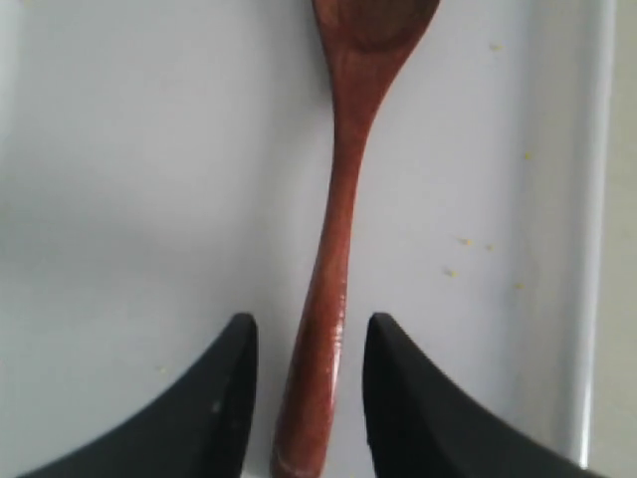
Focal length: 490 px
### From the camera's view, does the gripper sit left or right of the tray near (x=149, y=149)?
right

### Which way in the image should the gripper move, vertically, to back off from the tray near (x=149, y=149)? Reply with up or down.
down

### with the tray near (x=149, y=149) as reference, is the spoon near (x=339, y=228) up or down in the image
down

